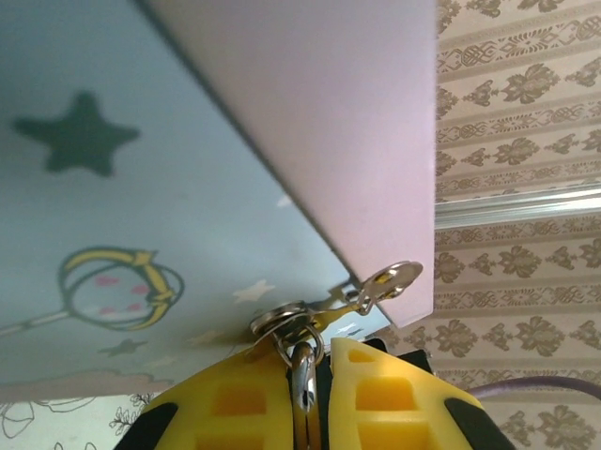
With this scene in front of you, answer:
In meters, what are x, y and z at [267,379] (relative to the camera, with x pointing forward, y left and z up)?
(0.072, 0.007, -0.030)

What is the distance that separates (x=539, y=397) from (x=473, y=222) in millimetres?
337

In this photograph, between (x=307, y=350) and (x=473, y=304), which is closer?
(x=307, y=350)

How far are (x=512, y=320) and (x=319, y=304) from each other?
69.3 cm

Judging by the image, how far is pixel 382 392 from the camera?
7.1 centimetres

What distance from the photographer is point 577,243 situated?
0.677m

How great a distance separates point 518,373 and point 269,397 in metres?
0.678

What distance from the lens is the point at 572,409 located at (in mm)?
553

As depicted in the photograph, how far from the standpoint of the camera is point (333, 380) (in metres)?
0.071

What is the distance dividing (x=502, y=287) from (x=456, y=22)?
1.540ft

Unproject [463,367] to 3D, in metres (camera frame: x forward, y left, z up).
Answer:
(0.629, -0.276, -0.245)

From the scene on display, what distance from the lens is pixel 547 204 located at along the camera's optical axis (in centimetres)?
71.7

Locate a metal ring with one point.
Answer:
(283,323)

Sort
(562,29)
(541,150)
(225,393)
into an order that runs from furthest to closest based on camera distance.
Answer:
1. (541,150)
2. (562,29)
3. (225,393)

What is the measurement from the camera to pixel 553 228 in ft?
2.316

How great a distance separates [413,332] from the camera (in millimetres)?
686

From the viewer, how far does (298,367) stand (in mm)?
70

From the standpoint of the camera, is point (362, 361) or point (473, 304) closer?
point (362, 361)
